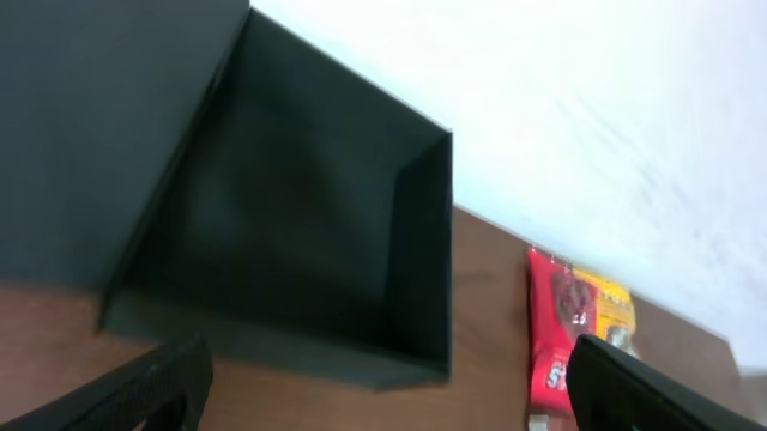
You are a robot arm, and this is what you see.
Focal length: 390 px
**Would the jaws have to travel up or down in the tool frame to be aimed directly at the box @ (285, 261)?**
down

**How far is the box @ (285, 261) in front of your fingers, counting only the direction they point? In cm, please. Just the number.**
16.7

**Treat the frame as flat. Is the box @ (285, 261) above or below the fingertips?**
above

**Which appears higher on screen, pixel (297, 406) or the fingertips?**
the fingertips

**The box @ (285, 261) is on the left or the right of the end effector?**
left

